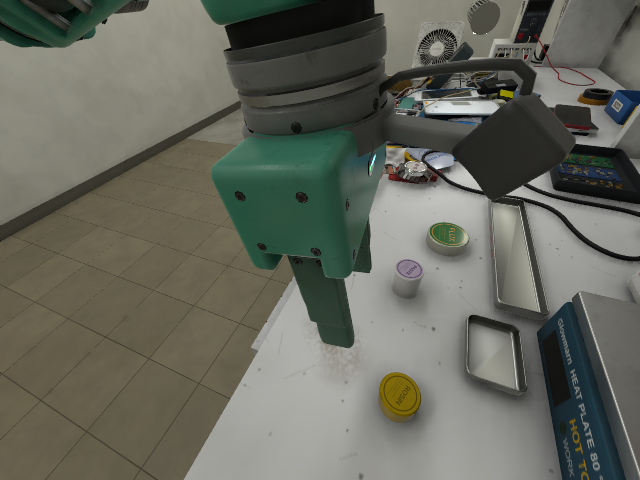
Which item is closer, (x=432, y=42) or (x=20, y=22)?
(x=20, y=22)

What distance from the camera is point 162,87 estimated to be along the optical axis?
2.42 metres

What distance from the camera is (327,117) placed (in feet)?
0.31

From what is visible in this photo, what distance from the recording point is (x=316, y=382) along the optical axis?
262mm

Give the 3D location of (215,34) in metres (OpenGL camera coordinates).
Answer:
(-1.096, 2.156, -2.823)

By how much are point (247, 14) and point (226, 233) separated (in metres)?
1.63

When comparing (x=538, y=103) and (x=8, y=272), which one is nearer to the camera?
(x=538, y=103)

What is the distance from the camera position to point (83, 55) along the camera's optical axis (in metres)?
1.86

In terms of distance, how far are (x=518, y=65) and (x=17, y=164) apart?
255.7 cm

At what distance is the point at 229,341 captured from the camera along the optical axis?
1.11 metres

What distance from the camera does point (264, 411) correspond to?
24.7cm

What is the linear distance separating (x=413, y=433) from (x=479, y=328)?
132mm

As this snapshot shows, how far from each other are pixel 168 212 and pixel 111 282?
591 millimetres

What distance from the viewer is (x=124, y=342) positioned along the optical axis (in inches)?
44.56

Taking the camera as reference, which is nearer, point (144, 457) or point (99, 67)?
point (144, 457)

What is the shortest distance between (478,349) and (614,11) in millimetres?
1406

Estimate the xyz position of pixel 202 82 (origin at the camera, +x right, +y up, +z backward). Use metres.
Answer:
(-1.225, 1.642, -2.807)

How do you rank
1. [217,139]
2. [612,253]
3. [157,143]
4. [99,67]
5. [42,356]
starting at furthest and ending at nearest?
[217,139], [157,143], [99,67], [42,356], [612,253]

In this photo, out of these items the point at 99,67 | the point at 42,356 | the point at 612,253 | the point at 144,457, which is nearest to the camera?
the point at 612,253

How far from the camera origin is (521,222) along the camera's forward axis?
1.352 feet

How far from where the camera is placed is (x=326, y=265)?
106 millimetres

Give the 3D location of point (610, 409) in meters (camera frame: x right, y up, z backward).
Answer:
(0.196, -0.114, -0.181)

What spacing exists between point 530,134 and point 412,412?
0.736 ft
